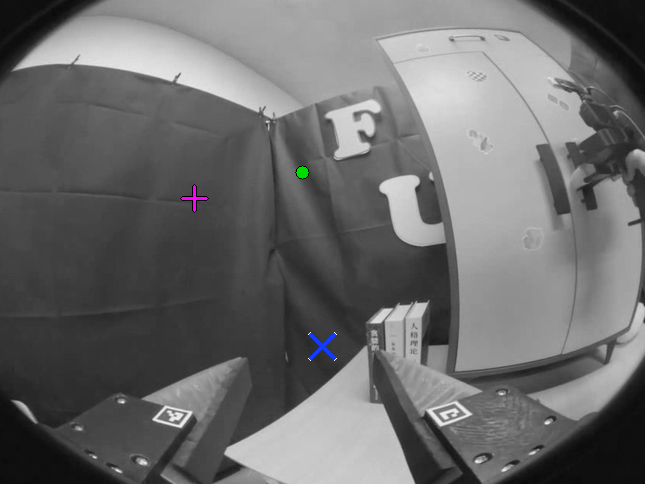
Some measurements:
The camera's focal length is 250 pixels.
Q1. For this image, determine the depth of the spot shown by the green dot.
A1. 44.6 inches

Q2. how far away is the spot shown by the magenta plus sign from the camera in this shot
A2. 30.6 inches

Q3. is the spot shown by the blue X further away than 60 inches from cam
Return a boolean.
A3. False

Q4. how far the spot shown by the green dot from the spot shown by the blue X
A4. 37.8 inches

